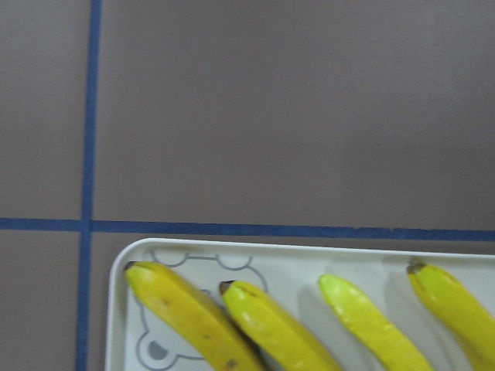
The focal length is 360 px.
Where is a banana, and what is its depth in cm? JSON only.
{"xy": [186, 308], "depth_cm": 27.1}
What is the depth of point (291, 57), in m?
0.335
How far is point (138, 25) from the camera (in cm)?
33.2
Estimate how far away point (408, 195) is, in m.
0.325
